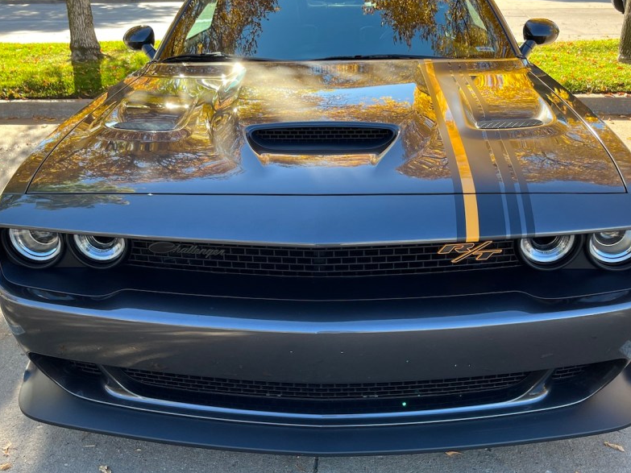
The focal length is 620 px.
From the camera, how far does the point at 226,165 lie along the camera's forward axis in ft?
5.89

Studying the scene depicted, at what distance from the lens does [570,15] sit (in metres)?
12.4

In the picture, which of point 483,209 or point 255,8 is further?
point 255,8

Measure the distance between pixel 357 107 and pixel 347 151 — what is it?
0.29 metres

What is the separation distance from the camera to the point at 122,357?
1700 millimetres

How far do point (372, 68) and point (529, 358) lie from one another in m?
1.40

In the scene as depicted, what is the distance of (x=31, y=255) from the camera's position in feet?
5.96

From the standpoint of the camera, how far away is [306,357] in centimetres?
161

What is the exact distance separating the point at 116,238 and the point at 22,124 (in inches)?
189

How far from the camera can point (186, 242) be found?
164 centimetres

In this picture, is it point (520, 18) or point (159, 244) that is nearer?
point (159, 244)

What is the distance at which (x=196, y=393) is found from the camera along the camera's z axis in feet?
6.03

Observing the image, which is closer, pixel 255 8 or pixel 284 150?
pixel 284 150

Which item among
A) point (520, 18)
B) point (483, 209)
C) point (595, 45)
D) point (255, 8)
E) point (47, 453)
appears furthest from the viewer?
point (520, 18)

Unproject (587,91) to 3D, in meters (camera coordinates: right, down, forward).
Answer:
(2.70, -1.44, 6.14)

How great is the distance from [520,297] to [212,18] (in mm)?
2154

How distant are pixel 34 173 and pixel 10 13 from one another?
48.1 ft

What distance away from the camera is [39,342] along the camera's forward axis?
5.75 ft

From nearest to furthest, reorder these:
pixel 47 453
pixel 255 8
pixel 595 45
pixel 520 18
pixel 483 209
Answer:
pixel 483 209 < pixel 47 453 < pixel 255 8 < pixel 595 45 < pixel 520 18

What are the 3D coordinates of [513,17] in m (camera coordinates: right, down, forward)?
(3.94, -4.36, 12.31)

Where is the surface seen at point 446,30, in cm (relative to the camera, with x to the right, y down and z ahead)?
(61, -96, 288)

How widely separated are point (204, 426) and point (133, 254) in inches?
21.2

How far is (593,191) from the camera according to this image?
1693 mm
